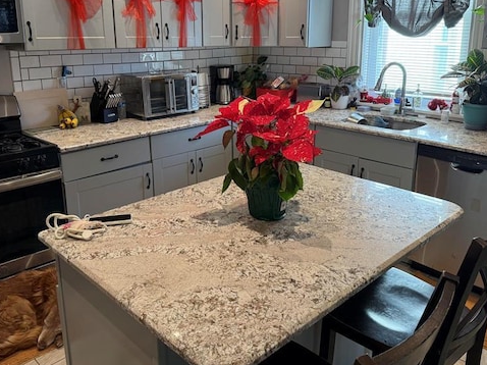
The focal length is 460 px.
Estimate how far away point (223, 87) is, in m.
4.152
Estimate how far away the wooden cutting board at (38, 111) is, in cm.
318.8
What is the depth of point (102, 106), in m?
3.352
